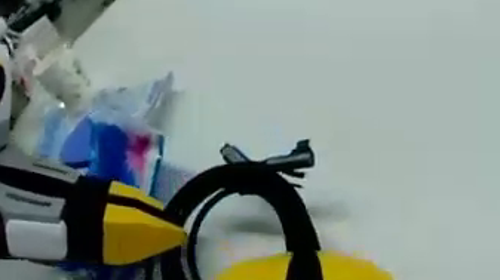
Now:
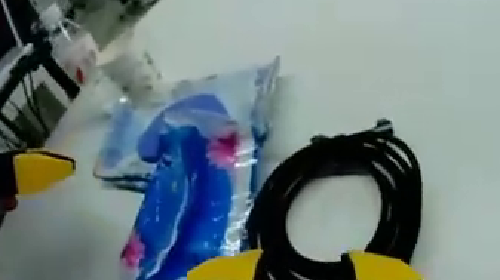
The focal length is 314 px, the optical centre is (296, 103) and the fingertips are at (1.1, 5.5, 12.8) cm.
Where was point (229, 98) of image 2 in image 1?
[129, 112]
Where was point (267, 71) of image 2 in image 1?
[157, 88]
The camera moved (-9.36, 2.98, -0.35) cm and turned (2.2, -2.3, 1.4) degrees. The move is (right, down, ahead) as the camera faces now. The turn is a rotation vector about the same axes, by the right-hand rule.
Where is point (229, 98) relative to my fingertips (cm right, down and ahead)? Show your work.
Match in image 1: (129, 112)
Lens distortion: too large to triangulate
Depth by eye: about 29.7 cm
Right of the camera: about -6.5 cm
Down from the camera: about -0.5 cm
Offset = (right, down, depth) - fingertips = (-6.5, -0.5, 29.7) - (1.1, 5.5, 12.8) = (-7.6, -6.0, 16.9) cm
Between the fingers? no
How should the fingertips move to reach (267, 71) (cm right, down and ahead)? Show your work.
Match in image 1: (157, 88)
Lens distortion: too large to triangulate
Depth by eye: about 29.3 cm
Right of the camera = (x - centre x) * depth / focal length = (267 - 296) * 29.3 / 314 = -2.7 cm
Down from the camera = (y - centre y) * depth / focal length = (71 - 103) * 29.3 / 314 = -3.0 cm
Offset = (right, down, depth) - fingertips = (-2.7, -3.0, 29.3) - (1.1, 5.5, 12.8) = (-3.8, -8.5, 16.5) cm
Between the fingers? no
